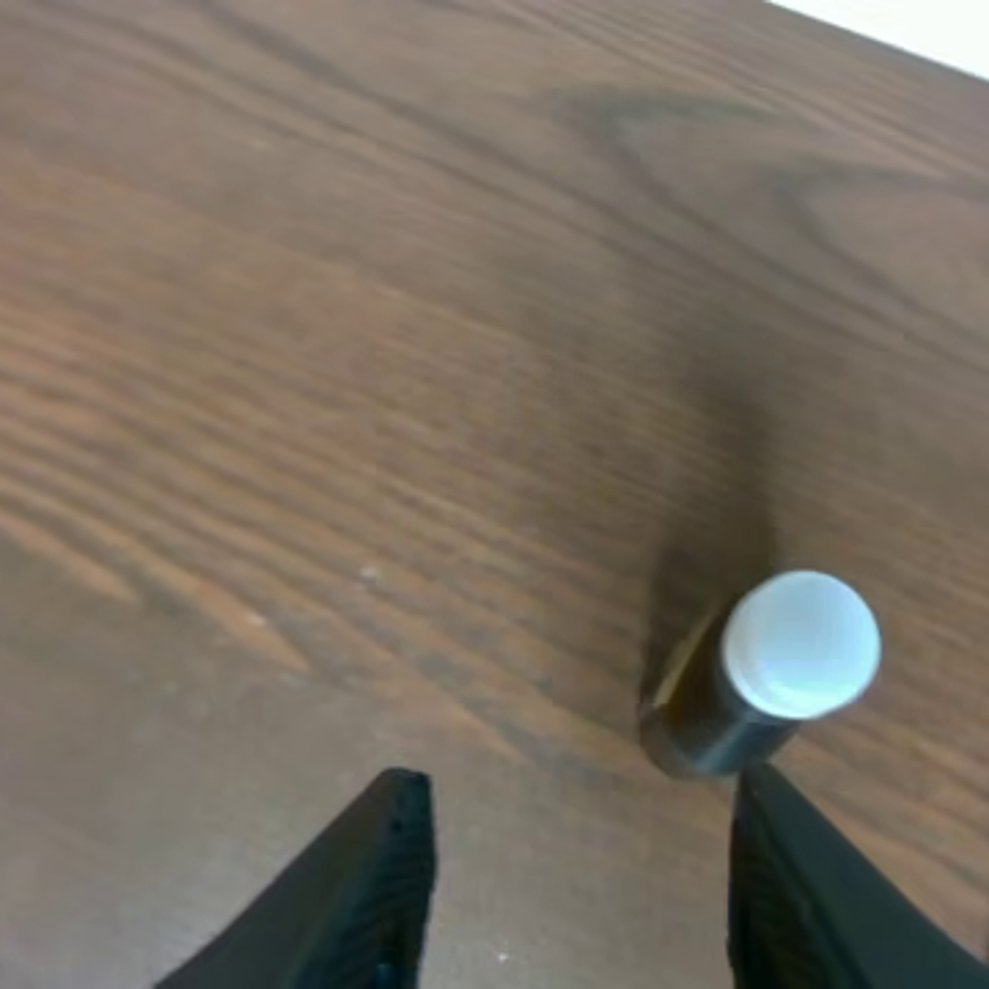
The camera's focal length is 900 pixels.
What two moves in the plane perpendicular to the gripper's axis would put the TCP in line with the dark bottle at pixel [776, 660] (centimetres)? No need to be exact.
5cm right, 4cm down

